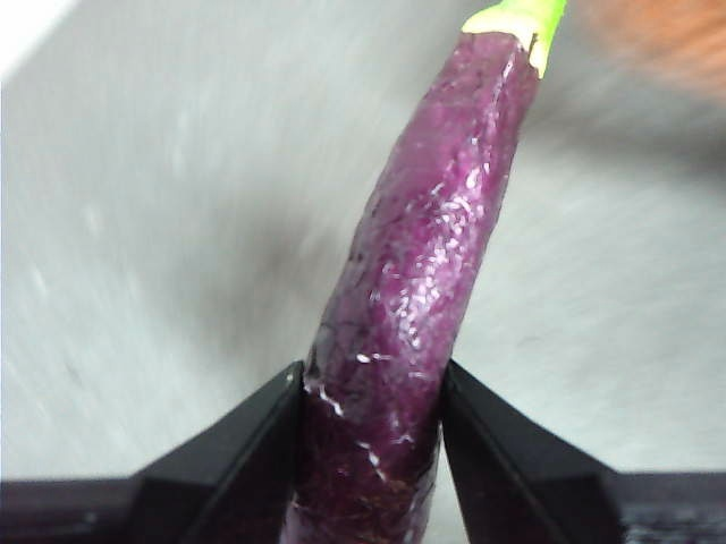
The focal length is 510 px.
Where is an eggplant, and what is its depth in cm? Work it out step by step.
Position in the image: (379, 356)
Edge pixels: (344, 264), (469, 296)
Apparent size = √((469 − 344)² + (296 − 264)²) = 129 px
Physical size ≈ 2.8 cm
Distance from the camera = focal length × physical size ÷ apparent size = 510 × 2.8 ÷ 129 = 11.1 cm
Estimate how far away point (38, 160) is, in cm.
45.1
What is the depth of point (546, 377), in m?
0.32
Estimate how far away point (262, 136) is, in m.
0.41
